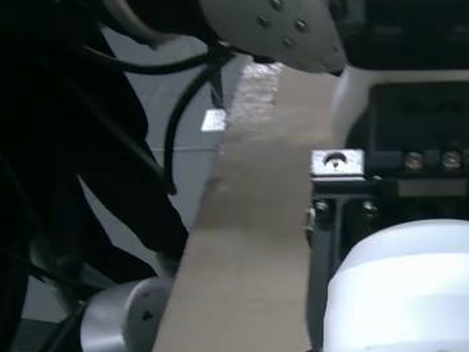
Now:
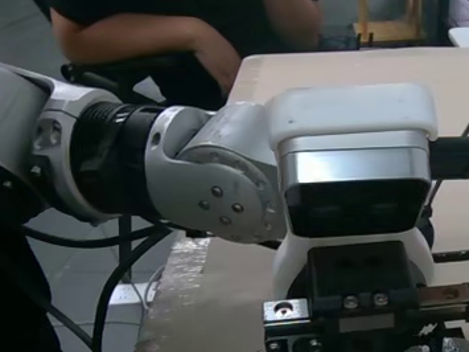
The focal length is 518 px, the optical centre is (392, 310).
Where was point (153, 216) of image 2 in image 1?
[211, 37]
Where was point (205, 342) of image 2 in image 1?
[274, 186]
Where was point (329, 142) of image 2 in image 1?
out of view
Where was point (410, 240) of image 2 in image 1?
out of view
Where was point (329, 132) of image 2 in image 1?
out of view
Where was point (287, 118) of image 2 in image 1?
out of view
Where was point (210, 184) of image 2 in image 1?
out of view
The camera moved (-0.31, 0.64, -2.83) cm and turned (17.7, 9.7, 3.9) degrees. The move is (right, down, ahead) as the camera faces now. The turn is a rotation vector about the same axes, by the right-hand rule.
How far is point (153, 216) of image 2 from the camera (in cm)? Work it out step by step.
Match in image 1: (211, 37)
Lens distortion: small
Without the rotation = (211, 37) rotated by (-17.7, -9.7, -3.9) degrees = (117, 220)
Disparity in x = 117 - 153 = -36 px
Pixels from centre = 117 - 392 = -275 px
Depth = (focal length * move right - pixels from centre * move ahead) / disparity = (518 * (-0.31) - (-275) * (-2.83)) / (-36) = (-160.58 - 778.25) / (-36) = -938.83 / (-36) = 26.1 cm
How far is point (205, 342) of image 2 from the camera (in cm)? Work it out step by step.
Match in image 1: (274, 186)
Lens distortion: small
Without the rotation = (274, 186) rotated by (-17.7, -9.7, -3.9) degrees = (177, 358)
Disparity in x = 177 - 205 = -28 px
Pixels from centre = 177 - 392 = -215 px
Depth = (focal length * move right - pixels from centre * move ahead) / disparity = (518 * (-0.31) - (-215) * (-2.83)) / (-28) = (-160.58 - 608.45) / (-28) = -769.03 / (-28) = 27.5 cm
